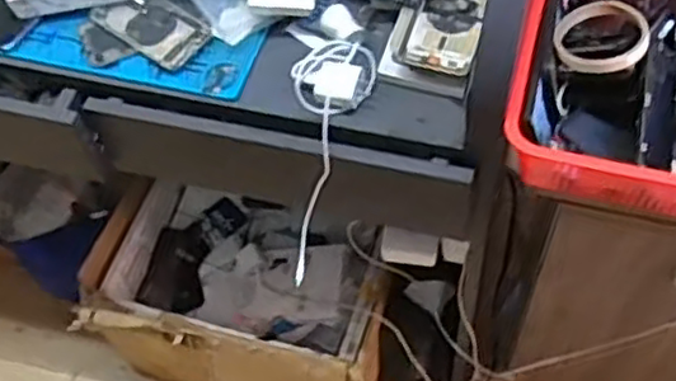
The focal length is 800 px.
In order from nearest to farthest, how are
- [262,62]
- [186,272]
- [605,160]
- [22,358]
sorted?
[605,160] → [262,62] → [186,272] → [22,358]

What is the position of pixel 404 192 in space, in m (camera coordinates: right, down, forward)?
(0.071, 0.002, 0.846)

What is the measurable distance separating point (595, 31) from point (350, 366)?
0.602 m

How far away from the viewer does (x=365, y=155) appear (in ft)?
2.688

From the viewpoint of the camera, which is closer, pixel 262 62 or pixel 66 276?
pixel 262 62

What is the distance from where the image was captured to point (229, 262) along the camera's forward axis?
1.347 metres

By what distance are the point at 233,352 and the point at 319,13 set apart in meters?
0.556

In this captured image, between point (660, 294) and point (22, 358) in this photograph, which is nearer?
point (660, 294)

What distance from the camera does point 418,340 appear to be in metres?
1.364

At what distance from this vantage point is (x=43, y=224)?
141.0 cm

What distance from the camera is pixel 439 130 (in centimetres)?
81.3

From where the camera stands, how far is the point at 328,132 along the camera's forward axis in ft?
2.701

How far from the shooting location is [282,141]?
85.0 centimetres

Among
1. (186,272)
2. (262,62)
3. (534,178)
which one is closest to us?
(534,178)

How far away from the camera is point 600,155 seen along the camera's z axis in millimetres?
727

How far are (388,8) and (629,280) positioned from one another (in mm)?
441

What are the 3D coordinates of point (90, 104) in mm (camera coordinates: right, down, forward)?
(-276, -96, 894)

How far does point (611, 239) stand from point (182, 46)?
0.550 metres

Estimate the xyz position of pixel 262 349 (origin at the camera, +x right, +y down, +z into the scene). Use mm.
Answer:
(-111, 235, 1180)

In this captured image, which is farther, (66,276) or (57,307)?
(57,307)

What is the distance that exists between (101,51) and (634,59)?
0.567m

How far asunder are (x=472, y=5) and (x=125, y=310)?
738mm

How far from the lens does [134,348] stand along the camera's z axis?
1.474 metres
